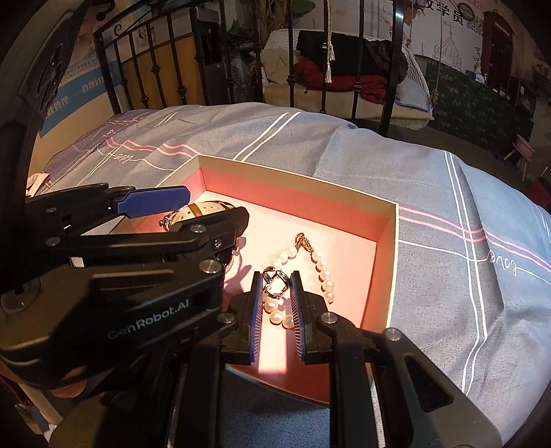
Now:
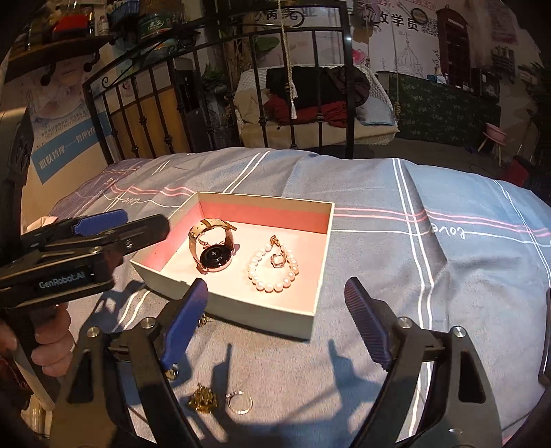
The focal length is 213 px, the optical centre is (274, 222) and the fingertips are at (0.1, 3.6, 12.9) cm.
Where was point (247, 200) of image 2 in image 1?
[267, 174]
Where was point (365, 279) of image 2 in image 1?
[418, 320]
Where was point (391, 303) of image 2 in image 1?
[442, 361]
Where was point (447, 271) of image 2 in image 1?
[502, 319]
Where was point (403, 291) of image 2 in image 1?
[459, 345]
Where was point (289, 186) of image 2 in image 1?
[324, 161]
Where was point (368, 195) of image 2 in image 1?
[422, 193]
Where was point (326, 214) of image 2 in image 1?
[384, 216]
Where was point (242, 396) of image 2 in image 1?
out of view
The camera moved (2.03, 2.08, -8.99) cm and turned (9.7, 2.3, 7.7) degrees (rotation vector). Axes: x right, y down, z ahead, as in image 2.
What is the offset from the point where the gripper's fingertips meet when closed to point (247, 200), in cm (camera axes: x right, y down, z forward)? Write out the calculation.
In image 1: (267, 174)
Lens distortion: small
Corrected for the turn = (267, 174) rotated by (-9.7, -2.3, -7.7) degrees = (255, 213)
Disparity in y = 213 - 200 = 13 px
Pixels from centre = 213 - 222 = -9 px
Depth = (focal length × move down - pixels from centre × move ahead) / disparity = (213 × 2.08 - (-9) × (-8.99)) / 13 = (443.04 - 80.91) / 13 = 362.13 / 13 = 27.9 cm
Right of the camera = (x - centre x) × depth / focal length = (247 - 274) × 27.9 / 213 = -3.5 cm
Down from the camera = (y - centre y) × depth / focal length = (200 - 222) × 27.9 / 213 = -2.9 cm
Offset = (right, down, depth) - fingertips = (-3.5, -2.9, 27.9) - (0.1, 3.6, 12.9) = (-3.6, -6.5, 15.0) cm
Would the fingertips close on that exact spot? no
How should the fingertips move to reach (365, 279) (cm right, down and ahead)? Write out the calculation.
In image 1: (418, 320)
Lens distortion: too large to triangulate
Estimated depth ≈ 20.4 cm
Right of the camera ≈ 9.6 cm
Down from the camera ≈ 6.0 cm
Offset = (right, down, depth) - fingertips = (9.6, 6.0, 20.4) - (0.1, 3.6, 12.9) = (9.5, 2.4, 7.5) cm
Would the fingertips close on that exact spot? no
